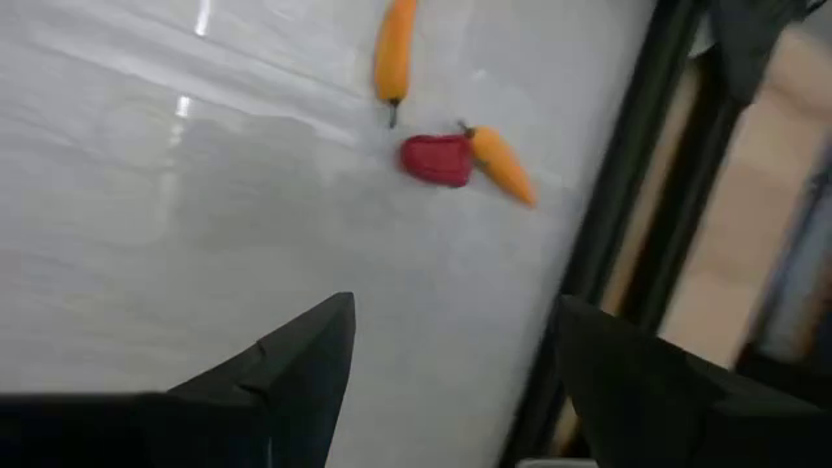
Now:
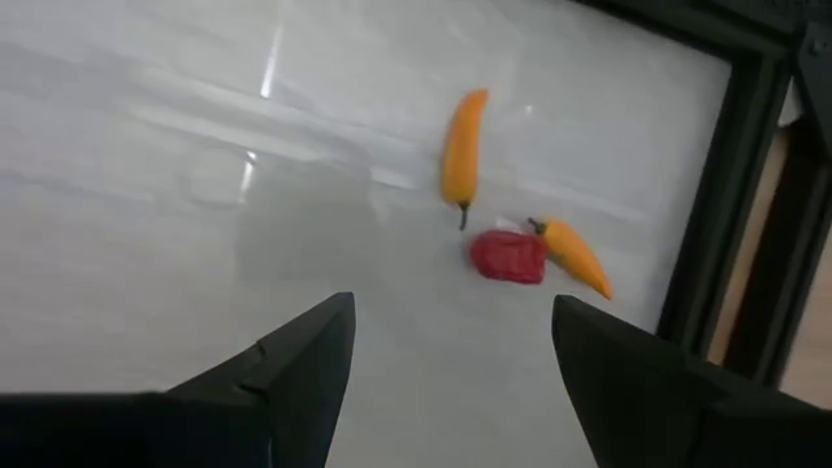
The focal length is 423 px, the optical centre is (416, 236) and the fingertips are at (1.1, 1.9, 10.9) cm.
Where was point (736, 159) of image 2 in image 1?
[653, 81]
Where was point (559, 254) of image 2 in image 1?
[485, 161]
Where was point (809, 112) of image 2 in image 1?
[716, 46]
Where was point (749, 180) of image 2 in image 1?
[663, 102]
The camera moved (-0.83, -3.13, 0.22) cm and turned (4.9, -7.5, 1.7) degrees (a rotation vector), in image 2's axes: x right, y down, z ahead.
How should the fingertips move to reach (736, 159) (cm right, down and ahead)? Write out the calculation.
In image 1: (653, 81)
Lens distortion: small
With the camera's turn undone = (653, 81) rotated by (-4.9, 7.5, -1.7) degrees = (719, 101)
Shift in y = 101 − 159 = -58 px
Pixels from centre = 101 − 236 = -135 px
Depth = (focal length × move down − pixels from centre × move ahead) ÷ shift = (423 × (-3.13) − (-135) × 0.22) ÷ (-58) = (-1323.99 − (-29.7)) ÷ (-58) = -1294.29 ÷ (-58) = 22.3 cm
Right of the camera ≈ 17.1 cm
Down from the camera ≈ -4.1 cm
Offset = (right, down, depth) − fingertips = (17.1, -4.1, 22.3) − (1.1, 1.9, 10.9) = (16.0, -6.0, 11.4) cm
Between the fingers? no
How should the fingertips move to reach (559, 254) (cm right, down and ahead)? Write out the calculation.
In image 1: (485, 161)
Lens distortion: small
With the camera's turn undone = (485, 161) rotated by (-4.9, 7.5, -1.7) degrees = (540, 193)
Shift in y = 193 − 254 = -61 px
Pixels from centre = 193 − 236 = -43 px
Depth = (focal length × move down − pixels from centre × move ahead) ÷ shift = (423 × (-3.13) − (-43) × 0.22) ÷ (-61) = (-1323.99 − (-9.46)) ÷ (-61) = -1314.53 ÷ (-61) = 21.5 cm
Right of the camera = (x − centre x) × depth ÷ focal length = (559 − 416) × 21.5 ÷ 423 = 7.3 cm
Down from the camera = (y − centre y) × depth ÷ focal length = (254 − 236) × 21.5 ÷ 423 = 0.9 cm
Offset = (right, down, depth) − fingertips = (7.3, 0.9, 21.5) − (1.1, 1.9, 10.9) = (6.2, -1.0, 10.6) cm
Between the fingers? no
